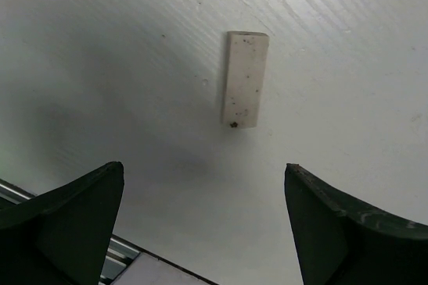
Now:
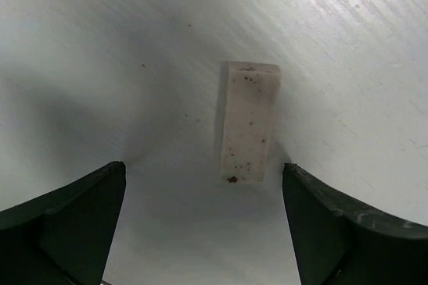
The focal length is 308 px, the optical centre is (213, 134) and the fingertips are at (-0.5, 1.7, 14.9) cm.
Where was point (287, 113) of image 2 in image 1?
[272, 71]
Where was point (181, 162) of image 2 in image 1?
[190, 116]
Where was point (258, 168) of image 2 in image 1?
[253, 113]
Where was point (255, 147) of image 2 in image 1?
[251, 96]
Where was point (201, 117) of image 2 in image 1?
[207, 77]
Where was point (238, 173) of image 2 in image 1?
[238, 119]
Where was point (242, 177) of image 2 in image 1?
[241, 122]
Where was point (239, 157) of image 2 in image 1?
[238, 105]
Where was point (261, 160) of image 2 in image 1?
[255, 107]
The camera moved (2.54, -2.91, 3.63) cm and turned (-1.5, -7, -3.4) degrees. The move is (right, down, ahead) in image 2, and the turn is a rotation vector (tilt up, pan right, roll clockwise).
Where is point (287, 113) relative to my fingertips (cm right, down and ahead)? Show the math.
Match in image 1: (272, 71)
Lens distortion: small
With the camera's turn undone = (272, 71) rotated by (1.5, 7, 3.4) degrees = (317, 65)
Shift in y = 65 - 113 = -48 px
Pixels from centre = 65 - 134 = -69 px
Depth = (focal length * move down - pixels from centre * move ahead) / shift = (308 * (-2.91) - (-69) * 3.63) / (-48) = (-896.28 - (-250.47)) / (-48) = -645.81 / (-48) = 13.5 cm
Right of the camera = (x - centre x) * depth / focal length = (287 - 213) * 13.5 / 308 = 3.2 cm
Down from the camera = (y - centre y) * depth / focal length = (113 - 134) * 13.5 / 308 = -0.9 cm
Offset = (right, down, depth) - fingertips = (3.2, -0.9, 13.5) - (-0.5, 1.7, 14.9) = (3.7, -2.6, -1.4) cm
Between the fingers? no
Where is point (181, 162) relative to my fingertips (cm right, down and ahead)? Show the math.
Match in image 1: (190, 116)
Lens distortion: small
With the camera's turn undone = (190, 116) rotated by (1.5, 7, 3.4) degrees = (229, 108)
Shift in y = 108 - 162 = -54 px
Pixels from centre = 108 - 134 = -26 px
Depth = (focal length * move down - pixels from centre * move ahead) / shift = (308 * (-2.91) - (-26) * 3.63) / (-54) = (-896.28 - (-94.38)) / (-54) = -801.9 / (-54) = 14.8 cm
Right of the camera = (x - centre x) * depth / focal length = (181 - 213) * 14.8 / 308 = -1.5 cm
Down from the camera = (y - centre y) * depth / focal length = (162 - 134) * 14.8 / 308 = 1.3 cm
Offset = (right, down, depth) - fingertips = (-1.5, 1.3, 14.8) - (-0.5, 1.7, 14.9) = (-1.0, -0.4, -0.1) cm
Between the fingers? yes
